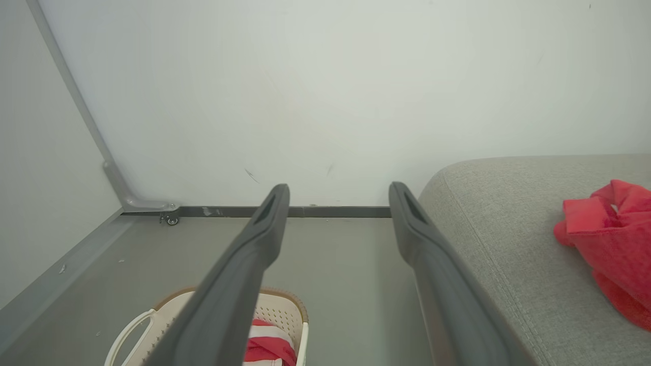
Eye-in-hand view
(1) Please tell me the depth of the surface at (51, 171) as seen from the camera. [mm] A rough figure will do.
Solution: 686 millimeters
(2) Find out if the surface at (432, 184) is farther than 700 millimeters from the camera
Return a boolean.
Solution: false
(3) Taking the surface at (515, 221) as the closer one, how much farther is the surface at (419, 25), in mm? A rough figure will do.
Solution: 252 millimeters
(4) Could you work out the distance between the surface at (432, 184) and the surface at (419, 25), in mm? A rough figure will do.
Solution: 379 millimeters
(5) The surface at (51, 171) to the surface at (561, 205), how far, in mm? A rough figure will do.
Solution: 1158 millimeters
